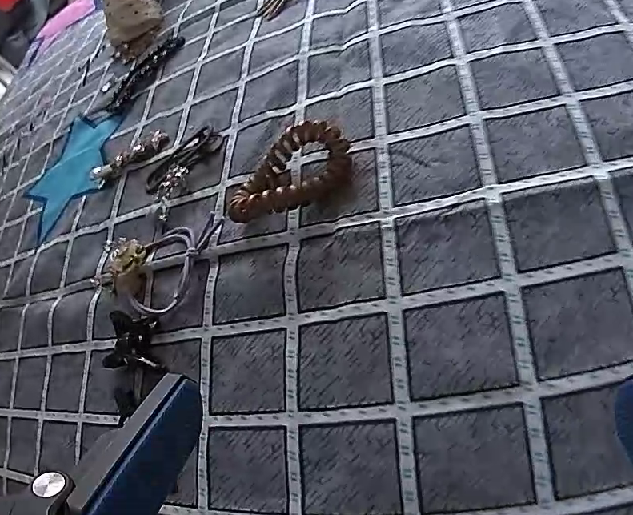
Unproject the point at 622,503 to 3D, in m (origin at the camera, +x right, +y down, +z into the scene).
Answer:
(0.087, 0.076, 0.113)

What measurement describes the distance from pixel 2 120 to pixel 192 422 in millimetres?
587

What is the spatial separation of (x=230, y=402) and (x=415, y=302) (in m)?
0.084

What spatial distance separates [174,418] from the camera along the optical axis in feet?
0.341

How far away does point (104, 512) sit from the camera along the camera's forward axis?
72 mm

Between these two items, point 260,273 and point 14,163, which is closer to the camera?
point 260,273

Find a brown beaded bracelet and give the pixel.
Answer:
[293, 170]

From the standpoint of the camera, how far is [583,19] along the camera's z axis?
195mm

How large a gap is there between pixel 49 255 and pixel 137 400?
0.488 ft

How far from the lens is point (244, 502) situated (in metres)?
0.170

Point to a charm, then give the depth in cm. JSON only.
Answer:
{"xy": [128, 266], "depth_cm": 24.1}

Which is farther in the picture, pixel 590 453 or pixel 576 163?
pixel 576 163

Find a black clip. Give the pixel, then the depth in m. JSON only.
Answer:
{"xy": [133, 341], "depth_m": 0.213}

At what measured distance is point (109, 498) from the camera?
7.5 centimetres

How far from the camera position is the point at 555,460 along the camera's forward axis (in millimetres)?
129

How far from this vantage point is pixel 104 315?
0.250 metres

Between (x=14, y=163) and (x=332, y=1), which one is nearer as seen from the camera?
(x=332, y=1)

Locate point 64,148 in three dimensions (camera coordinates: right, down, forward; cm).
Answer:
(-21.5, -8.7, 36.9)

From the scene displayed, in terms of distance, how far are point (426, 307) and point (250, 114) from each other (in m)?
0.153

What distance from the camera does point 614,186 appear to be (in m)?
0.155
